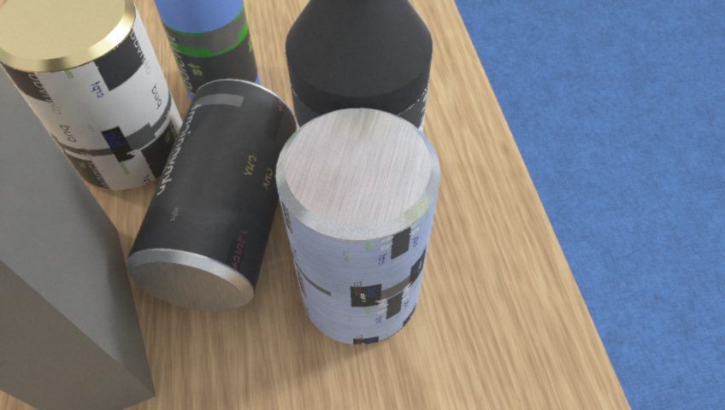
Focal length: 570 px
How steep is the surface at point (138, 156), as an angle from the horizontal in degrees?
90 deg

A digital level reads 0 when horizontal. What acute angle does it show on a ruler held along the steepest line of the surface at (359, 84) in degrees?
58 deg

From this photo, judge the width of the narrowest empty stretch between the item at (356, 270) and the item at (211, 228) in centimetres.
2.0 centimeters

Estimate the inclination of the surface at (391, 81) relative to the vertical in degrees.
32 deg

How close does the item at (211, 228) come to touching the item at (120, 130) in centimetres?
1.2 centimeters

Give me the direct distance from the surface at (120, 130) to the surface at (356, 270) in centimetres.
17.6 centimeters

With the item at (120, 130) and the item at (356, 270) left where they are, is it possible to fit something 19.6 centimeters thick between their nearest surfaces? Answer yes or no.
no

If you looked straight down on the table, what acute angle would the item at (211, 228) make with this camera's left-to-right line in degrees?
82 deg

